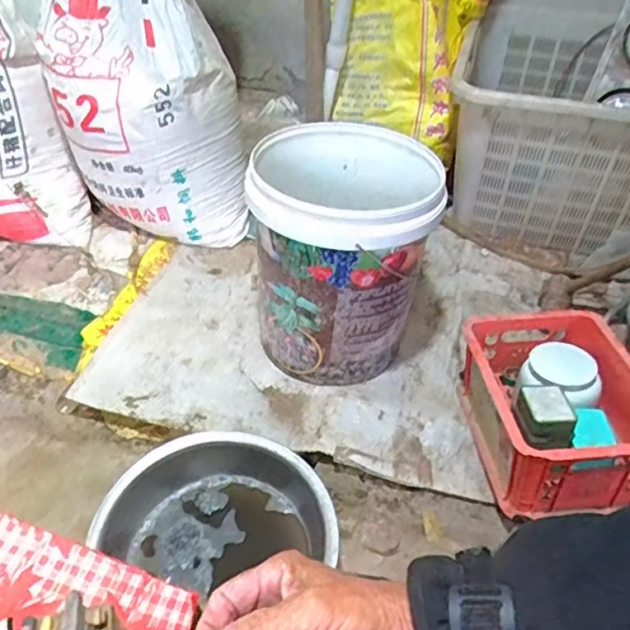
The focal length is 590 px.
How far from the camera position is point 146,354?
1.064 m

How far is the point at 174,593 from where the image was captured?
0.524 meters

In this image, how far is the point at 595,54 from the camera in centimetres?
147.8

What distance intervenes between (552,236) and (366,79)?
1.847 ft

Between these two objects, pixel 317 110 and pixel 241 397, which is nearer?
pixel 241 397

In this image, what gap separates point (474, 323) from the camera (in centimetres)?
99.4

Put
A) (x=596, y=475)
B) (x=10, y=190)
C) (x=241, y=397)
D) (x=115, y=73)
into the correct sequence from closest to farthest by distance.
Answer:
(x=596, y=475), (x=241, y=397), (x=115, y=73), (x=10, y=190)

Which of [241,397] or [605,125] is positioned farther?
[605,125]

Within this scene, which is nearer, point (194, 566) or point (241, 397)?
point (194, 566)

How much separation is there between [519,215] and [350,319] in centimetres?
62.1

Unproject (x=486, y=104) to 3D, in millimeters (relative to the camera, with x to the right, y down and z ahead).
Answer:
(335, -413, 1151)

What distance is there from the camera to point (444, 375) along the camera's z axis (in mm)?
1093

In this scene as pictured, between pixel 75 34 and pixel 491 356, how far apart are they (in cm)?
99.7

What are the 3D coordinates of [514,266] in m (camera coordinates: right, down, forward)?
(0.452, -0.110, 1.334)

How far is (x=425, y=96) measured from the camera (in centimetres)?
132.8

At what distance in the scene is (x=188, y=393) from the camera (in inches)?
39.98

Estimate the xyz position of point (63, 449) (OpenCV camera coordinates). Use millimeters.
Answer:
(-427, 229, 998)

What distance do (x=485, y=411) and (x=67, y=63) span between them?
1.018m

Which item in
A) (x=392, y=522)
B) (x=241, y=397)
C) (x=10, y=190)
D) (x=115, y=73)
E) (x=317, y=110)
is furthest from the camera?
(x=317, y=110)

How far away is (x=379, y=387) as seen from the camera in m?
1.048

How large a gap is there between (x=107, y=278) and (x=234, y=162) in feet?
1.272

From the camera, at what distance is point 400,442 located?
37.90 inches

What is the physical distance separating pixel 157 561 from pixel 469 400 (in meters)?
0.568
